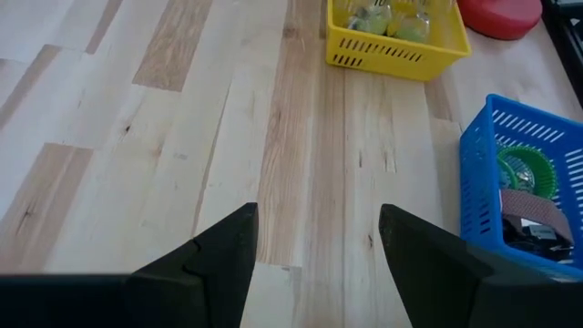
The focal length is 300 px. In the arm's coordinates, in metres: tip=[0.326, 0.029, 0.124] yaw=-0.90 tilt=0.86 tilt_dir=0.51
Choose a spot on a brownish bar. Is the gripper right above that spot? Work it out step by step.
Brownish bar: pixel (534, 209)
Going straight down, the gripper lands at: (272, 272)
Offset right in the image: about 0.196 m
Offset up in the image: about 0.043 m
Image right, in the arm's axes = (cos(yaw), sin(yaw)) = (cos(-0.90), sin(-0.90)) = (0.622, -0.783)
Image up, in the arm's axes = (-sin(yaw), cos(yaw)) = (0.783, 0.622)
Move = offset right * image right + offset up * image up = 0.196 * (0.622, -0.783) + 0.043 * (0.783, 0.622) = (0.156, -0.127) m
New position = tip + move = (0.326, 0.029) + (0.156, -0.127) = (0.482, -0.098) m
Length of the move = sqrt(0.156^2 + (-0.127)^2) = 0.201 m
Lined up (within 0.02 m)? 0.201 >= 0.02, so no
